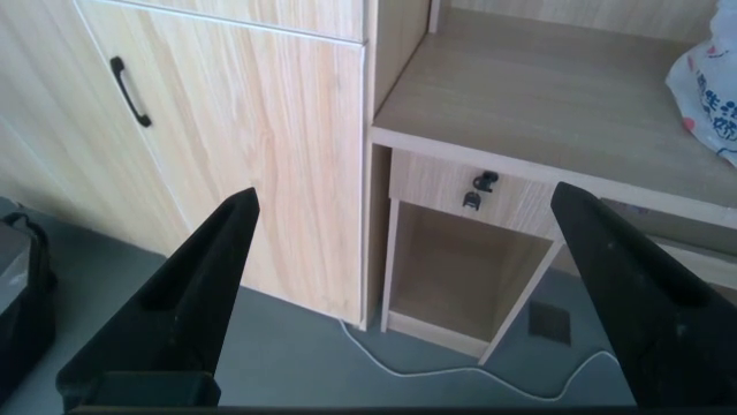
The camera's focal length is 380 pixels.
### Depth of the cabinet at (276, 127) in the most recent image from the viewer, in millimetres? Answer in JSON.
{"value_mm": 540}

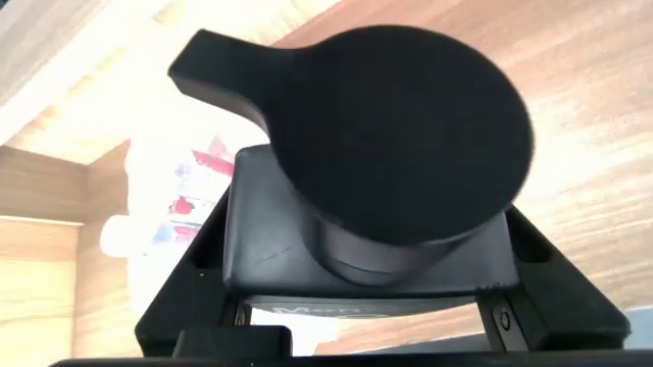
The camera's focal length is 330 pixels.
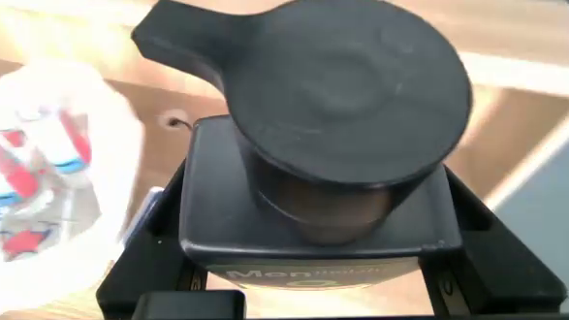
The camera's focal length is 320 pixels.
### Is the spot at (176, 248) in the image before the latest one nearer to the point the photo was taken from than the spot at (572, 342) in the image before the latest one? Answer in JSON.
{"value": false}

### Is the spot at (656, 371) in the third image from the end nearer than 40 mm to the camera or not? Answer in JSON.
{"value": false}

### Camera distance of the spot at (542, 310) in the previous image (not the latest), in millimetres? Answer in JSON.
{"value_mm": 71}

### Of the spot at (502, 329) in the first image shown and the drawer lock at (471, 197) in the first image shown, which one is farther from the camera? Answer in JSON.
{"value": "spot at (502, 329) in the first image shown"}

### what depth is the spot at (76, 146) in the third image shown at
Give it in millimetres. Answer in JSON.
{"value_mm": 506}

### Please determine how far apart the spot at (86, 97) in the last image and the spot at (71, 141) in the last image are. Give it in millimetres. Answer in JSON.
{"value_mm": 79}

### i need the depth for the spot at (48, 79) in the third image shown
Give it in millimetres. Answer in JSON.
{"value_mm": 489}

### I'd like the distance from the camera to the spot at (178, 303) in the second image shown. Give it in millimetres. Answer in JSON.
{"value_mm": 76}

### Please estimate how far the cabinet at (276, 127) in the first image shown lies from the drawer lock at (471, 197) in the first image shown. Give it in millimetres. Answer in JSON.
{"value_mm": 288}

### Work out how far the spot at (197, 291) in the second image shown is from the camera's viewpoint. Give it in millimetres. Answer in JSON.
{"value_mm": 79}

